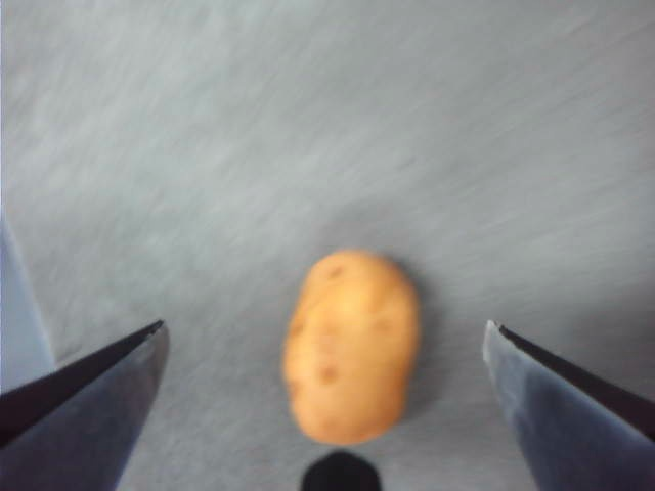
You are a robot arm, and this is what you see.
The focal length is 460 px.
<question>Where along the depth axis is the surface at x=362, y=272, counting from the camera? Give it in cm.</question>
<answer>22.1 cm</answer>
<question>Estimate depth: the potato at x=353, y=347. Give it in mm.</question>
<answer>201 mm</answer>
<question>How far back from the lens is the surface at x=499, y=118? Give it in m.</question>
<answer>0.285 m</answer>
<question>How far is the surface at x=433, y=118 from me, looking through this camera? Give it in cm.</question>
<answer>29.2 cm</answer>
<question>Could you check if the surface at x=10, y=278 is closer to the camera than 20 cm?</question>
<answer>No</answer>
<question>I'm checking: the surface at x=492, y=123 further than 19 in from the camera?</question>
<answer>No</answer>
